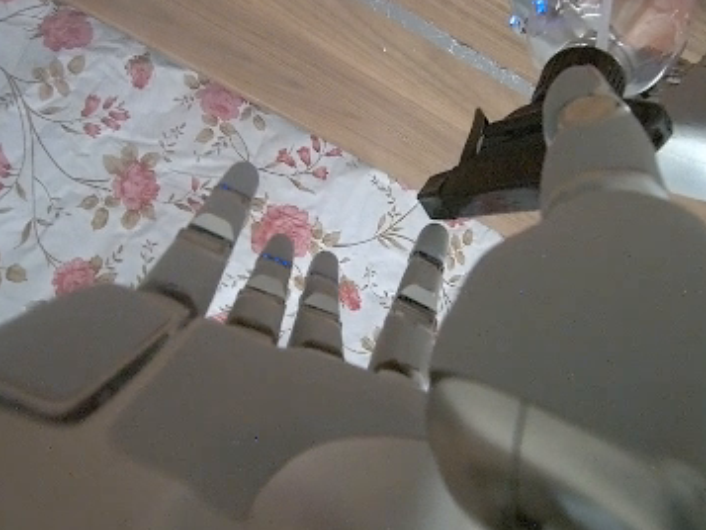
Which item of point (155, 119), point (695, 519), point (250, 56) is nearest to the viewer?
point (695, 519)

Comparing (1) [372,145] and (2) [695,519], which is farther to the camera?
(1) [372,145]

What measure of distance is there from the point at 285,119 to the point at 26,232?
1.133ft

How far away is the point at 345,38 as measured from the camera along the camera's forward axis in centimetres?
44.1

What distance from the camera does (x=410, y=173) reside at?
0.62 meters

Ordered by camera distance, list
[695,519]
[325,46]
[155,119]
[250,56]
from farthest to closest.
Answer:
[155,119] → [250,56] → [325,46] → [695,519]

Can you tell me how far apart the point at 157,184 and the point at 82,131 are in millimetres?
109

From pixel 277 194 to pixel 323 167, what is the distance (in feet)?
0.25

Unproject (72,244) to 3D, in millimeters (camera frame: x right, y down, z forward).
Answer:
(-342, -24, 542)

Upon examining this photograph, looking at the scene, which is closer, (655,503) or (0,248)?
(655,503)

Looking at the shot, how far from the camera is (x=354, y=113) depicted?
0.55m

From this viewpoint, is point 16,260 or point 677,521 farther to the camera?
point 16,260

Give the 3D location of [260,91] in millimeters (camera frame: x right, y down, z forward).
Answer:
(-123, -213, 581)

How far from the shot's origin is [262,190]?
0.60 metres

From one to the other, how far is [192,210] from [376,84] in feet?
0.93

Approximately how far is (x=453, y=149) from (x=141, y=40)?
42.7 centimetres

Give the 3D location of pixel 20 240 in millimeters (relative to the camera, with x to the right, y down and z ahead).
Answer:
(-393, -28, 528)

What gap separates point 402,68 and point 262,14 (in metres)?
0.16

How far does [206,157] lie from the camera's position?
1.967ft

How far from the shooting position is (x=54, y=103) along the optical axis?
1.826ft

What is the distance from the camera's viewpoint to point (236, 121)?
2.019ft

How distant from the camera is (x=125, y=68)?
1.926 feet

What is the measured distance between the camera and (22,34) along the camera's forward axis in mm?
554
